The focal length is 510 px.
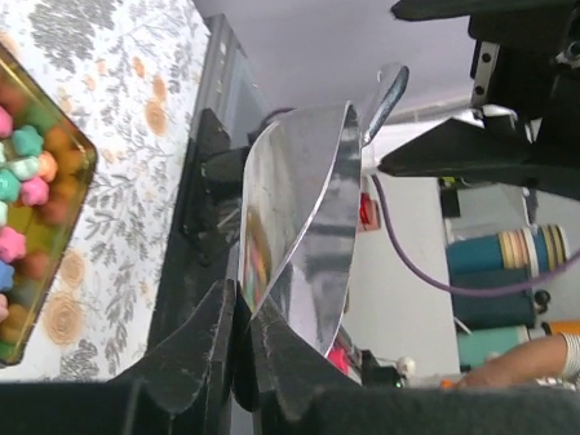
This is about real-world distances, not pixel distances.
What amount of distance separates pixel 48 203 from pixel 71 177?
26mm

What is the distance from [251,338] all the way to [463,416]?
0.073 m

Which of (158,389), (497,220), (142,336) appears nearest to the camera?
(158,389)

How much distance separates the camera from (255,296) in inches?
4.74

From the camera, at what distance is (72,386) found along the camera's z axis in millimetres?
32

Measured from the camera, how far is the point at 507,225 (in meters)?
2.887

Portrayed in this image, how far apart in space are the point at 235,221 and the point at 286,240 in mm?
522

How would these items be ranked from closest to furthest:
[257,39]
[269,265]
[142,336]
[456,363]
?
[269,265] → [142,336] → [257,39] → [456,363]

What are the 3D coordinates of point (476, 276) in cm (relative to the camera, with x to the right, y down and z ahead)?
(92.9, 30.0, 261.8)

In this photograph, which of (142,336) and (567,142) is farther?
(142,336)

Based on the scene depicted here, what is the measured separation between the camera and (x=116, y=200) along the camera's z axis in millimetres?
464

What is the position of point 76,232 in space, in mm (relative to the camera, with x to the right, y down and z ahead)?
(-177, 13, 407)

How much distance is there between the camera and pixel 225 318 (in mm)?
111

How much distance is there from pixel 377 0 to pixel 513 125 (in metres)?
0.514

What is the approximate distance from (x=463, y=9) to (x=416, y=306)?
237.4 cm

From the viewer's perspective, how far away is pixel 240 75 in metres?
0.809

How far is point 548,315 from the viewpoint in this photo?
8.402 feet

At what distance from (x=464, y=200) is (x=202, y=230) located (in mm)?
2745

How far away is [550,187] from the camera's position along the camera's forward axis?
288 mm

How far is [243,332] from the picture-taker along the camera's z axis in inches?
4.50

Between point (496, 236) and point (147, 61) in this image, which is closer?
point (147, 61)

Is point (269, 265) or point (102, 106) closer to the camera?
point (269, 265)

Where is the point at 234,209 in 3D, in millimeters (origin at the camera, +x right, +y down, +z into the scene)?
(-72, -10, 647)
